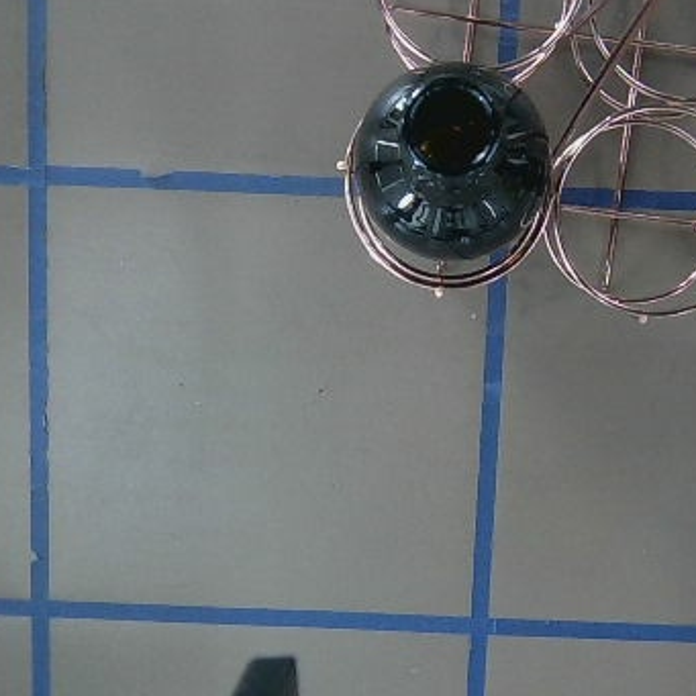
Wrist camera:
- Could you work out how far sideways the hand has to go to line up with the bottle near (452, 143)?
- 1.6 cm to the left
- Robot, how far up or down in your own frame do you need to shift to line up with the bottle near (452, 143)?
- 10.1 cm up
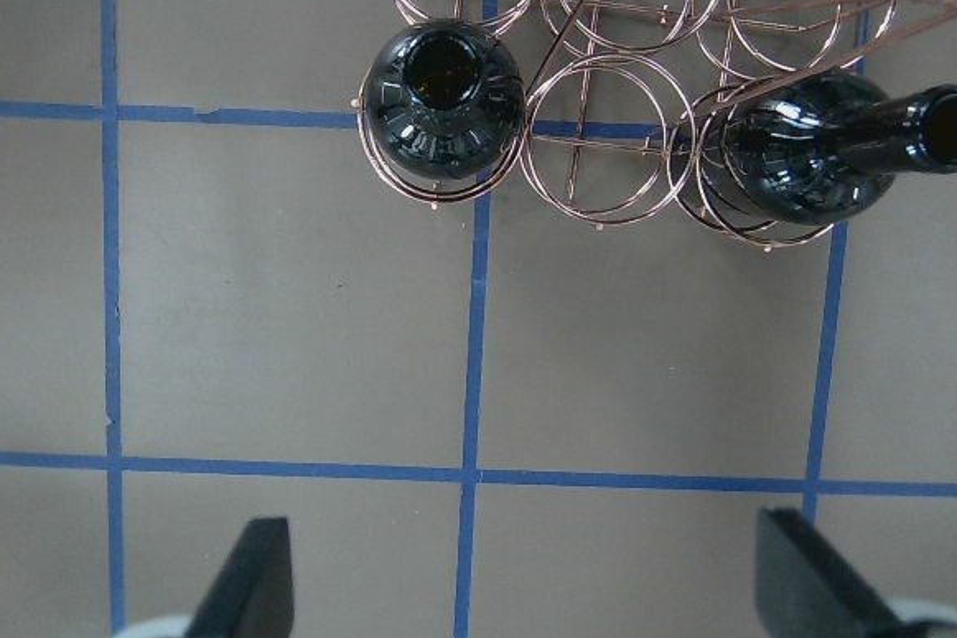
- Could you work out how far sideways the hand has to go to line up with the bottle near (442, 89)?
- 1.8 cm to the left
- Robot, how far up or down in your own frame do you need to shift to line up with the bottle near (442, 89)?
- 10.1 cm up
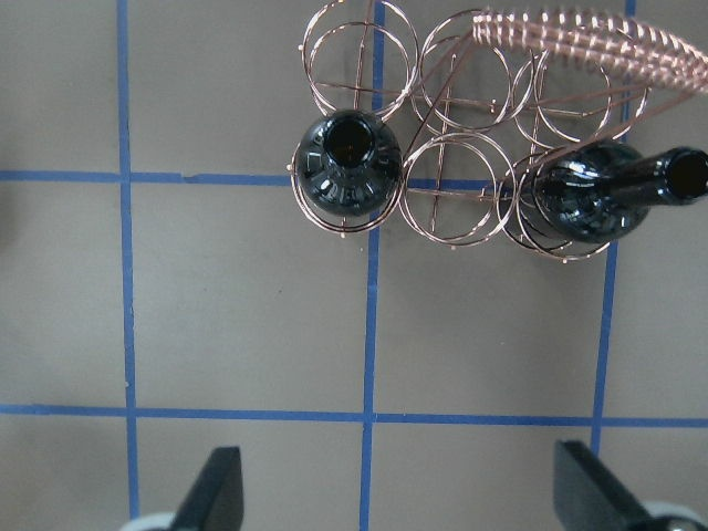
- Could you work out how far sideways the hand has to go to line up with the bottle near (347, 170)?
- 1.7 cm to the left
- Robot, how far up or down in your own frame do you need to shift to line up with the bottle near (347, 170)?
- 9.7 cm up
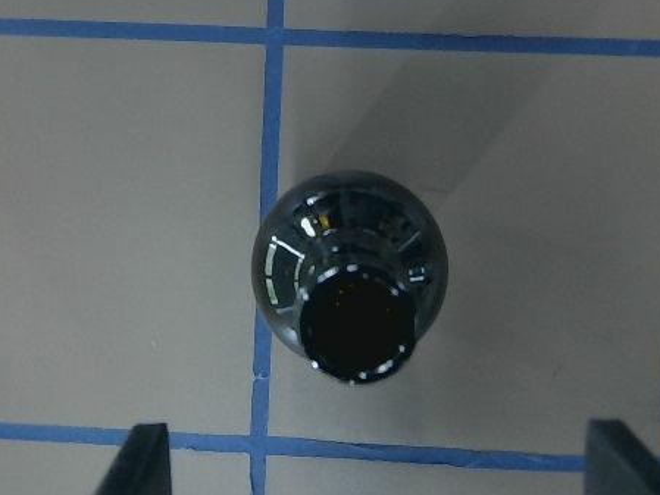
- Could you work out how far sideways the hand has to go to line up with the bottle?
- 0.6 cm to the left
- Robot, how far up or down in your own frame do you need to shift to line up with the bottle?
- 3.7 cm up
